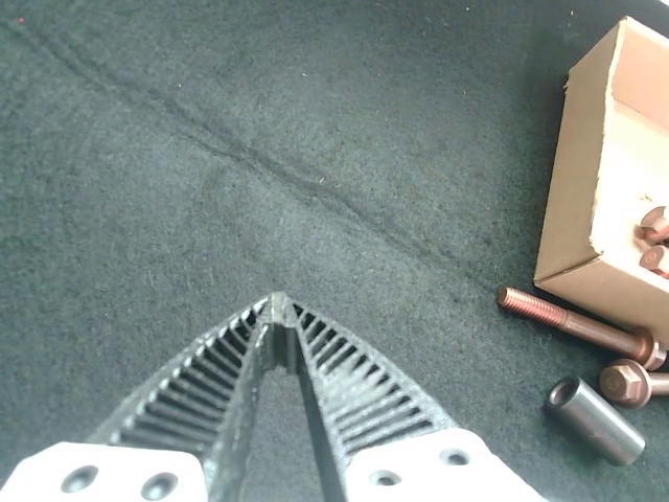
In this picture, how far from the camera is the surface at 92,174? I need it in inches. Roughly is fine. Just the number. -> 8
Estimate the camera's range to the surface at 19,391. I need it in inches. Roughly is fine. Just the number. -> 7
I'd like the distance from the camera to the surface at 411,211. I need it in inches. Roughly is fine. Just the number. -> 9
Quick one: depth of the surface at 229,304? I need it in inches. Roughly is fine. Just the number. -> 8
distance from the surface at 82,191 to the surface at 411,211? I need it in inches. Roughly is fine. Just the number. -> 6
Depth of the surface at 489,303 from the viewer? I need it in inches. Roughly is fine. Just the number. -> 9
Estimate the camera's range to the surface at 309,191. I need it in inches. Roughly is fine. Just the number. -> 9
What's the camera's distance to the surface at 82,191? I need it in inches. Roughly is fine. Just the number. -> 8
